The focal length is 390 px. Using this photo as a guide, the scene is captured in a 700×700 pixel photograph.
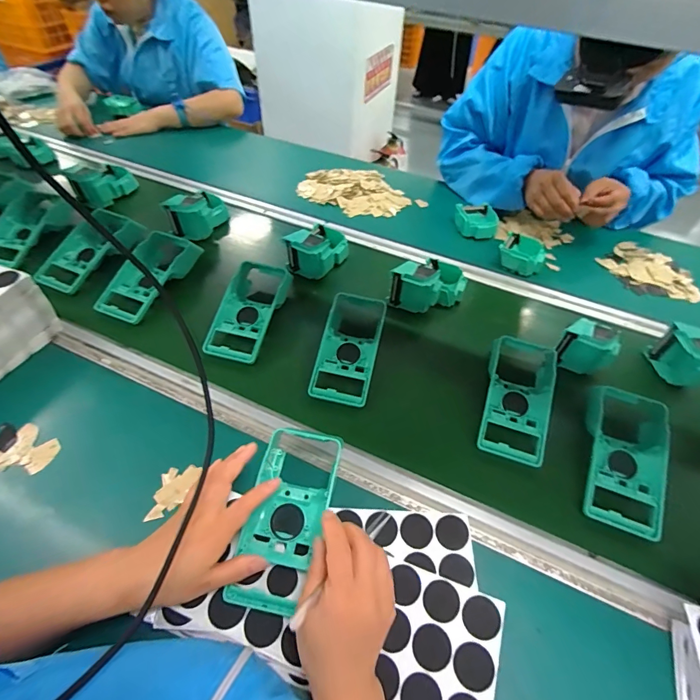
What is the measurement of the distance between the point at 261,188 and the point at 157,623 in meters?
1.006

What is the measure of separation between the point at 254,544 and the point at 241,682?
0.111 m

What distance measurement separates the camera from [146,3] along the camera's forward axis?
1055 mm

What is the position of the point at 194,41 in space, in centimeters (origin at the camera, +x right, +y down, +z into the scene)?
(-43.0, -85.2, 108.5)

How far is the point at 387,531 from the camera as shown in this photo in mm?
419

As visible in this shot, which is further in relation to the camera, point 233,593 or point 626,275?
point 626,275

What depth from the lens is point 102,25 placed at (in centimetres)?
111.7

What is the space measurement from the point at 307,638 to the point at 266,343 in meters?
0.386

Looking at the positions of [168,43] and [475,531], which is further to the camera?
[168,43]

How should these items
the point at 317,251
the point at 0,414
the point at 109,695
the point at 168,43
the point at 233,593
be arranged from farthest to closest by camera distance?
the point at 168,43 → the point at 317,251 → the point at 0,414 → the point at 233,593 → the point at 109,695

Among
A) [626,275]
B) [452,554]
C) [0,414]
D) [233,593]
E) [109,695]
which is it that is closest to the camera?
[109,695]

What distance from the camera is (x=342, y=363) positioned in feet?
1.869

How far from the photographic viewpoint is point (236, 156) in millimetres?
1098

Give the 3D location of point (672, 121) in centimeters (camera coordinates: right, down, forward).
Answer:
(61.7, -43.8, 75.1)

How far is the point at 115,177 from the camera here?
87.2 cm

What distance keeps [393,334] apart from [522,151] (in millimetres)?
545

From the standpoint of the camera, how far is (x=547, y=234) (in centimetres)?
83.7

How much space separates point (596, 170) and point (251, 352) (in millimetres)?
793

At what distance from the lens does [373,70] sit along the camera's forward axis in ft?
5.360

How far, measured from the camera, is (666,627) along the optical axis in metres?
0.394

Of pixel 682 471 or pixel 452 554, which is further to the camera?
pixel 682 471

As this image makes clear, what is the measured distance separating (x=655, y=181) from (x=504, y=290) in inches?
17.57

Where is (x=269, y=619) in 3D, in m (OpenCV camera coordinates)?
(-0.075, 0.250, 0.365)
